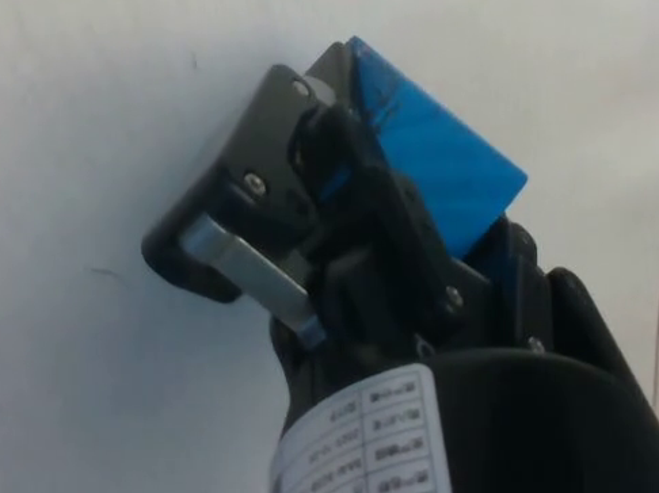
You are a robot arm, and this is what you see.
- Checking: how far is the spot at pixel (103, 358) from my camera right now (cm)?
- 33.4 centimetres.
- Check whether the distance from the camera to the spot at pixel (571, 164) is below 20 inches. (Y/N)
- Y.
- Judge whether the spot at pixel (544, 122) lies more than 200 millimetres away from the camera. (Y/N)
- Y.
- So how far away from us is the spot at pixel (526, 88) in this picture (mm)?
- 345 millimetres.
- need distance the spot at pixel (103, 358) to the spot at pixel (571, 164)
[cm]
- 21.8 centimetres.
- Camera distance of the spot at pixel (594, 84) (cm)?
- 35.6 centimetres.
